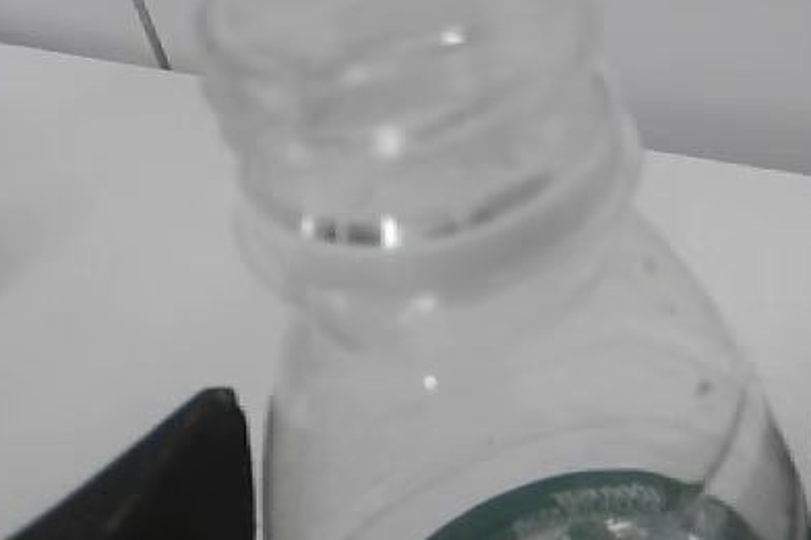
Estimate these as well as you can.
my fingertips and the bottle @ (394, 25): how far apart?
30.2 centimeters
